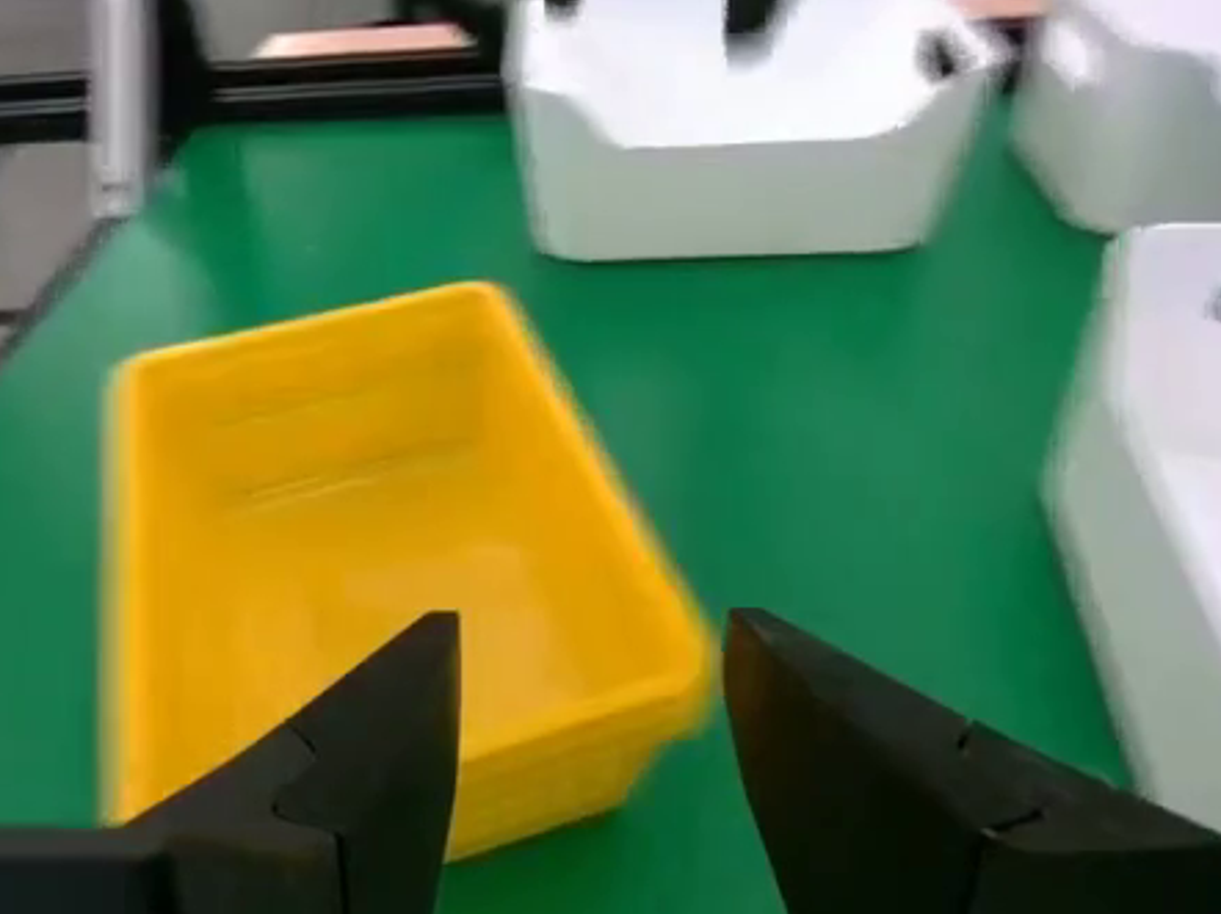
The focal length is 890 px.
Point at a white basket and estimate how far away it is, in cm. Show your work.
Location: (780, 153)
Endpoints: (517, 124), (973, 124)
Span in pixels = 973 - 517 = 456 px
Physical span ≈ 18.1 cm
Depth = focal length * physical span / span in pixels = 890 * 18.1 / 456 = 35.3 cm
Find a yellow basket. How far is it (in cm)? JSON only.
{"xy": [363, 481], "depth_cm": 30.3}
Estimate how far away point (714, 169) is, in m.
0.360
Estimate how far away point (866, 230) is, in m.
0.378
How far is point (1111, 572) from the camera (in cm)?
22.8
